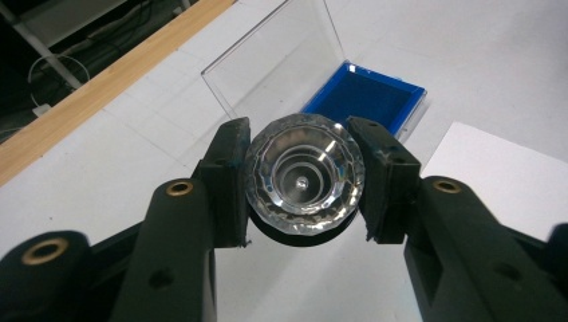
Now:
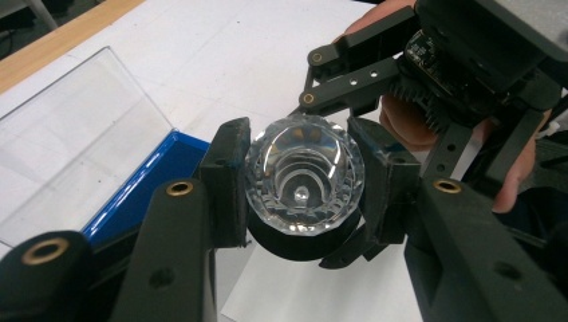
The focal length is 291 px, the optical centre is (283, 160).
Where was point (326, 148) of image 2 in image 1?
moved
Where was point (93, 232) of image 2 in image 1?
hidden
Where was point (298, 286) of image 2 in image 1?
hidden
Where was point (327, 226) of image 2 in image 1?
moved
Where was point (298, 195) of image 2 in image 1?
moved
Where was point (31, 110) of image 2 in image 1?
[266, 26]
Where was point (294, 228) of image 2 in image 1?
moved
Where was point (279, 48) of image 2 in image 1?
out of view
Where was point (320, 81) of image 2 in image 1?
out of view
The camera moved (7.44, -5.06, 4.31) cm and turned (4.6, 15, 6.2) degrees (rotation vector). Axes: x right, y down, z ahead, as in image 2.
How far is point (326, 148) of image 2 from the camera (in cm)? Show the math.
Match in image 1: it moved, so can't triangulate
Depth by eye ≈ 9.5 cm
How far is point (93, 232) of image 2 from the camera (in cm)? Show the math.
Match in image 1: hidden, so can't triangulate
Depth by eye ≈ 20.6 cm
